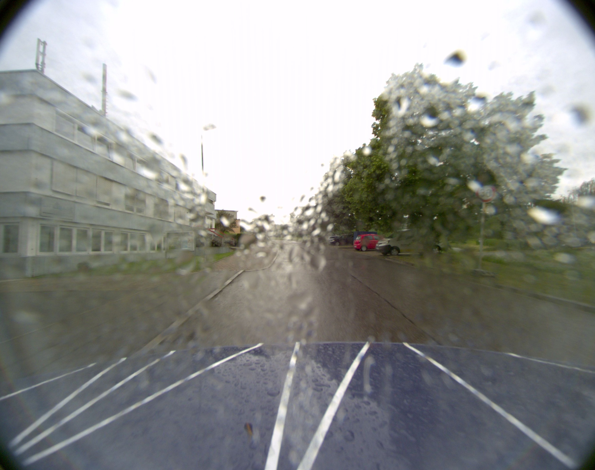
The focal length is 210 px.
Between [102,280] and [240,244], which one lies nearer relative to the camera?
[102,280]

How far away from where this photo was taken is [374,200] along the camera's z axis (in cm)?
1182

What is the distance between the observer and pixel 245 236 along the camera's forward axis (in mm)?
29195

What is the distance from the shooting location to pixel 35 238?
1016cm

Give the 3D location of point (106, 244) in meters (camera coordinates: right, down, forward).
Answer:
(-13.19, 0.50, 14.35)

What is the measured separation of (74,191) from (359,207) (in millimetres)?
16827

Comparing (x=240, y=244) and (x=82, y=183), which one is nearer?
(x=82, y=183)

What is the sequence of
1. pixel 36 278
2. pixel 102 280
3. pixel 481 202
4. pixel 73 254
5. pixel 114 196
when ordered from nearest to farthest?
pixel 481 202 → pixel 102 280 → pixel 36 278 → pixel 73 254 → pixel 114 196

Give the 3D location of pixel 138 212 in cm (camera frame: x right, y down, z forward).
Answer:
(-1323, -206, 1723)

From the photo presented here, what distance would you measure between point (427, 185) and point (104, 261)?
19.2 meters

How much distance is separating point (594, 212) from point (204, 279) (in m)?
59.8

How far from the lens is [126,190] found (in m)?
15.6

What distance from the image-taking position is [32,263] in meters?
9.95

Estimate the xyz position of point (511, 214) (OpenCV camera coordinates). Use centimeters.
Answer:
(877, -93, 861)

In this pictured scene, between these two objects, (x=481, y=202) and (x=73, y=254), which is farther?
(x=73, y=254)

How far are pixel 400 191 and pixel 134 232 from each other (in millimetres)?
19153

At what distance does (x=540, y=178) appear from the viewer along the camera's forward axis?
7.47 m

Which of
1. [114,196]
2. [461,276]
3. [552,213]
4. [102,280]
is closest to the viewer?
[461,276]

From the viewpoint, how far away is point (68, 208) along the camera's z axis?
11.5m

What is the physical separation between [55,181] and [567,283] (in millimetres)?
22004

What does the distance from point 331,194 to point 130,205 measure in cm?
1799

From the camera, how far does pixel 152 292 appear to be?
20.9 ft

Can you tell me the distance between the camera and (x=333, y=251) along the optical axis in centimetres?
2108
